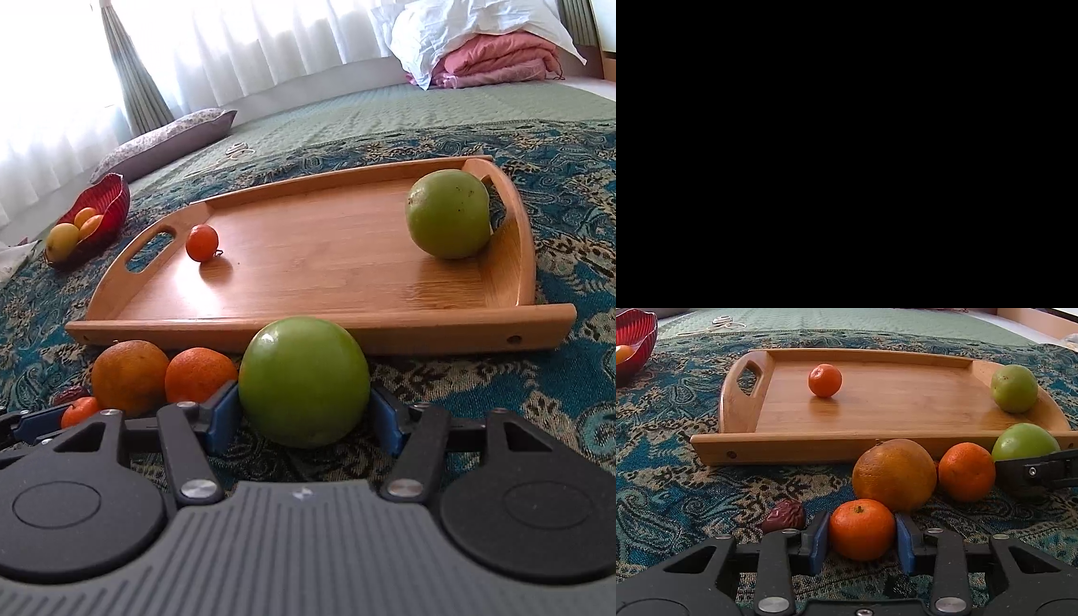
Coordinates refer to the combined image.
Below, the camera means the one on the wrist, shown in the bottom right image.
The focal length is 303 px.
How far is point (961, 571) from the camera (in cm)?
7.5
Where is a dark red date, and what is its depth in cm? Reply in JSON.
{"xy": [785, 515], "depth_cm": 15.4}
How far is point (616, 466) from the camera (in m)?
0.187
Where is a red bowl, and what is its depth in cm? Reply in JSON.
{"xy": [629, 325], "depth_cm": 41.5}
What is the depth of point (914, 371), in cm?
42.1
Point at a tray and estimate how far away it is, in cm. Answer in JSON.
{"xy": [825, 448], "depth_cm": 21.6}
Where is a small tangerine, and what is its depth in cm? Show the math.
Pixel: (825, 379)
Edges: (812, 393), (837, 368)
Apparent size = √((837 − 812)² + (393 − 368)²) = 35 px
Actual size ≈ 3.5 cm
Distance = focal length × actual size ÷ apparent size = 303 × 3.5 ÷ 35 = 30.3 cm
